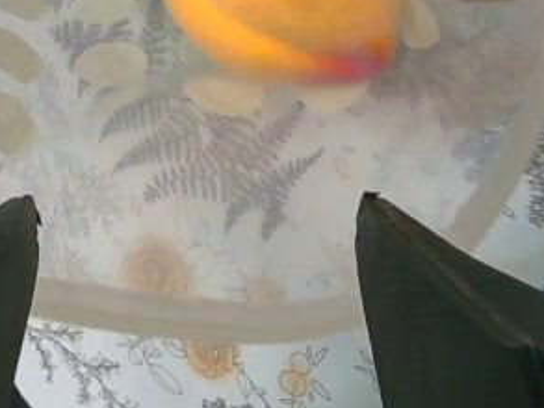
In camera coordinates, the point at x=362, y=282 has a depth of 14.9 cm.
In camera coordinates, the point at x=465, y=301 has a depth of 9.5 cm.
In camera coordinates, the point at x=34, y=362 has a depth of 39.1 cm.
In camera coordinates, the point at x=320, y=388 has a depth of 32.6 cm.
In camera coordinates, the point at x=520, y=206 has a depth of 28.3 cm.
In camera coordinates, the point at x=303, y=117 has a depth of 31.3 cm.
